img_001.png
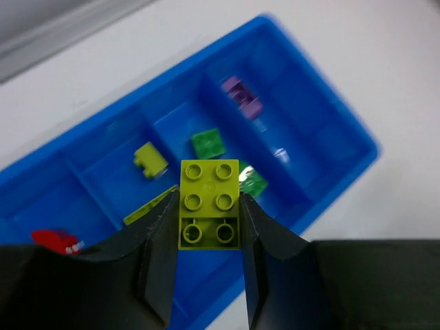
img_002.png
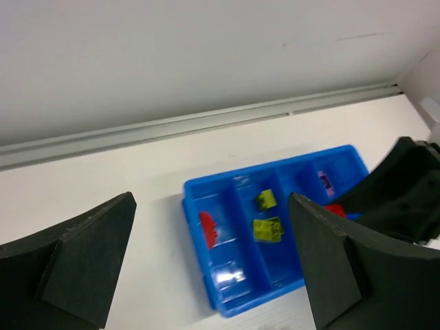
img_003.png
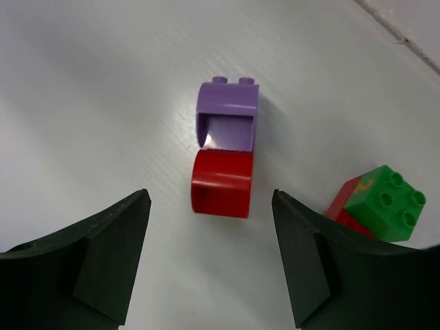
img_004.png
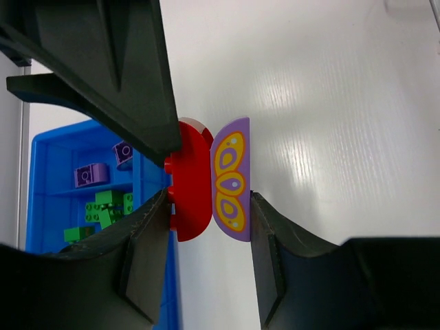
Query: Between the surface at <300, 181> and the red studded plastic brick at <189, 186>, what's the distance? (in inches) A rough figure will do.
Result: 9
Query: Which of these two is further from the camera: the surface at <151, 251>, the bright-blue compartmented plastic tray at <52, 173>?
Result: bright-blue compartmented plastic tray at <52, 173>
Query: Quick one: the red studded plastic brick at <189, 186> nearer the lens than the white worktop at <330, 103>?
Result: yes
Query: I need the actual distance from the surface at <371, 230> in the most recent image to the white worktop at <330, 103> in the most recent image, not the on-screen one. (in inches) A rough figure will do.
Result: 6
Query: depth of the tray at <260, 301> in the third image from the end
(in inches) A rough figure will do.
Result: 14
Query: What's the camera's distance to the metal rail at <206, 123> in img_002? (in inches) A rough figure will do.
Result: 23
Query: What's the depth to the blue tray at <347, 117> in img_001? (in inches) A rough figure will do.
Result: 11
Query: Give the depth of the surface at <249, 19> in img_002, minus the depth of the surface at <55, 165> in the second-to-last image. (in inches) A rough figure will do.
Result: 8
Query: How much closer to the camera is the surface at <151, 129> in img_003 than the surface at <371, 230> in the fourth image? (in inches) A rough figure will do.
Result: 4
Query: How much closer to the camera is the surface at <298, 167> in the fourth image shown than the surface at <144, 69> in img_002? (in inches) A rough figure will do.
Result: 4
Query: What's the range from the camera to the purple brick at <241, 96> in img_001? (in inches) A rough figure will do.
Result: 13
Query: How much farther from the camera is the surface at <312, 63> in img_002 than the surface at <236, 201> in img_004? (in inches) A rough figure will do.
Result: 19
